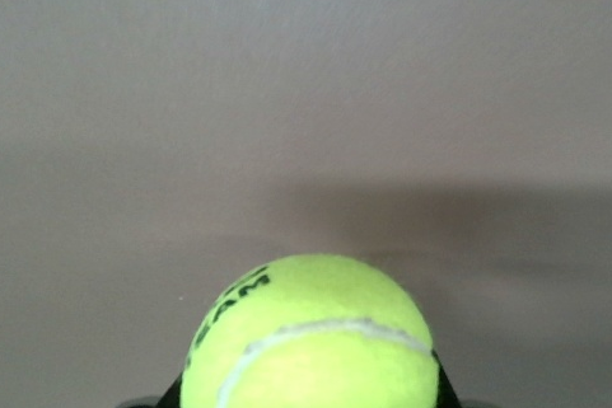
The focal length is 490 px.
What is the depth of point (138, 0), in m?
0.237
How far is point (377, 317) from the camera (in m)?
0.117
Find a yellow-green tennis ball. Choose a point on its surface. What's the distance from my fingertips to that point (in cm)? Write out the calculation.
Where the fingertips would meet: at (321, 370), depth ~ 16.4 cm
Yellow-green tennis ball: at (309, 380), depth ~ 10.4 cm
Ahead = object depth - fingertip depth = 10.4 - 16.4 = -6.0 cm
Right of the fingertips ~ 0.1 cm
Down from the fingertips ~ -1.9 cm
Total distance = sqrt(ahead**2 + right**2 + down**2) = sqrt((-6.0)**2 + 0.1**2 + (-1.9)**2) = 6.3 cm
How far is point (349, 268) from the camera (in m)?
0.130
